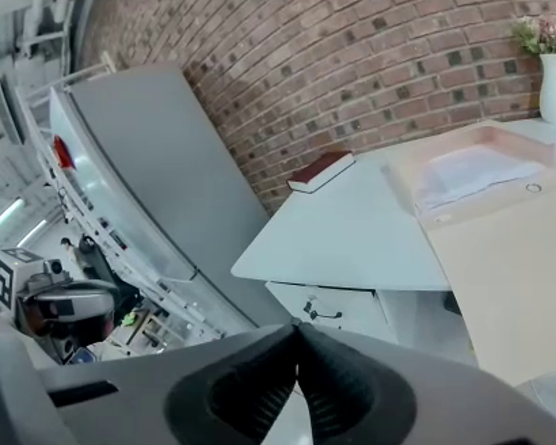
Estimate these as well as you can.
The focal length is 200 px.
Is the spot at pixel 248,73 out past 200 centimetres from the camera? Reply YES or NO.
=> NO.
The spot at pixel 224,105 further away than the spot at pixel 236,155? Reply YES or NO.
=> NO.
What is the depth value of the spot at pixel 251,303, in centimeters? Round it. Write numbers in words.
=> One hundred three centimetres.
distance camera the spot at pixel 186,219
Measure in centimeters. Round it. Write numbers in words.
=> Eighty-four centimetres.
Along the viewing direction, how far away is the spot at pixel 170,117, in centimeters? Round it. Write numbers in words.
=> Eighty-two centimetres.
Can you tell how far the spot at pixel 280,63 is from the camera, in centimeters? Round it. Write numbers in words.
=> Seventy-two centimetres.
